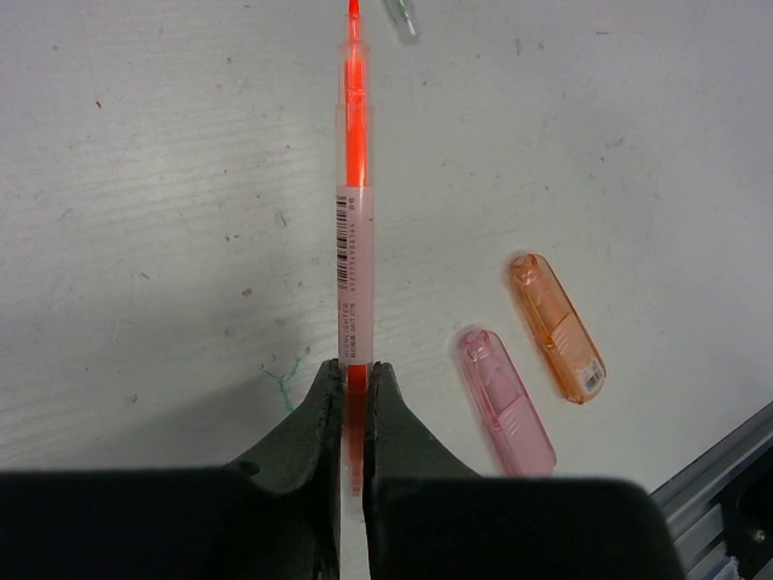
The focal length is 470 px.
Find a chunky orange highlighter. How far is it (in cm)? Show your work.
Pixel: (575, 363)
Opposite edges: (535, 337), (578, 316)
Span in pixels = sqrt((578 - 535)^2 + (337 - 316)^2) = 48 px
Actual span: about 2.5 cm
Depth = focal length * actual span / span in pixels = 470 * 2.5 / 48 = 24.5 cm
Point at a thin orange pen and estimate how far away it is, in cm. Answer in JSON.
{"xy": [353, 111], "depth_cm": 11.1}
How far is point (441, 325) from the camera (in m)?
0.209
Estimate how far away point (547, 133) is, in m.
0.234
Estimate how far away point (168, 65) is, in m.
0.152
